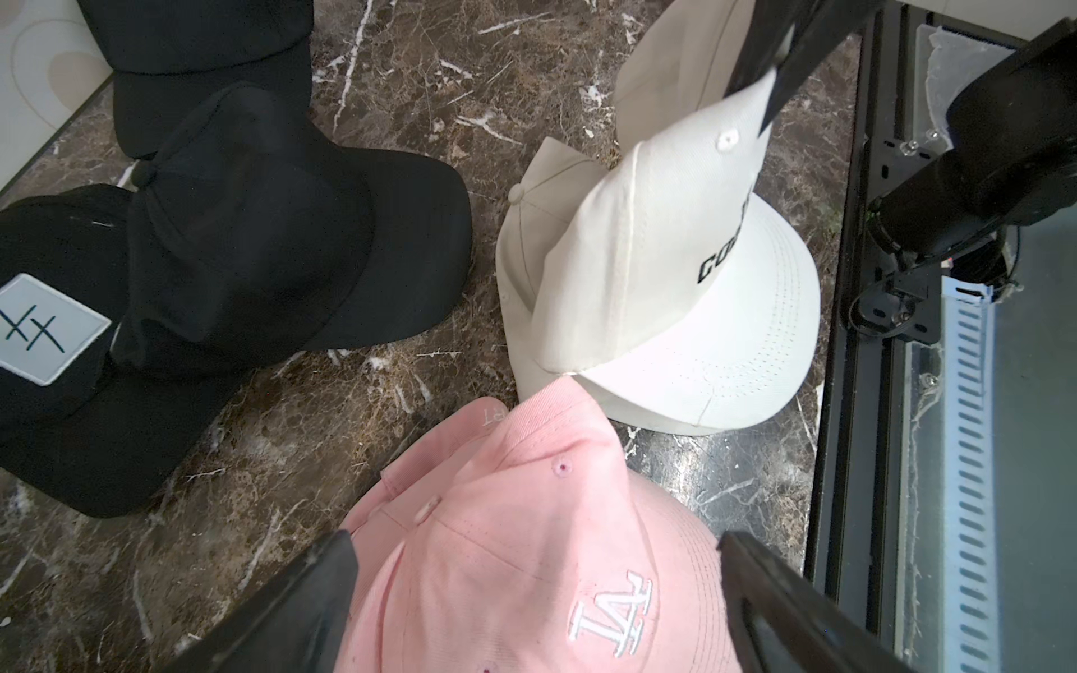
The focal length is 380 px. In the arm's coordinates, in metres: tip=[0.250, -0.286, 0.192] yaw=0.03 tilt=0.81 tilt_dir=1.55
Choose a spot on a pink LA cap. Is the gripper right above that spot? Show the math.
Pink LA cap: pixel (533, 562)
Going straight down, the gripper lands at: (528, 522)
Error right in the picture ≈ 0.002 m
Error up in the picture ≈ -0.013 m
Picture right, in the arm's axes = (cos(yaw), sin(yaw)) = (cos(0.03), sin(0.03)) = (1.000, 0.030)
Picture up, in the arm's axes = (-sin(yaw), cos(yaw)) = (-0.030, 1.000)
Move = error right * picture right + error up * picture up = 0.002 * (1.000, 0.030) + (-0.013) * (-0.030, 1.000) = (0.002, -0.013) m
New position = tip + move = (0.250, -0.286) + (0.002, -0.013) = (0.252, -0.299) m
Length of the move = sqrt(0.002^2 + (-0.013)^2) = 0.013 m
Lined up (within 0.02 m)? 0.013 < 0.02, so yes
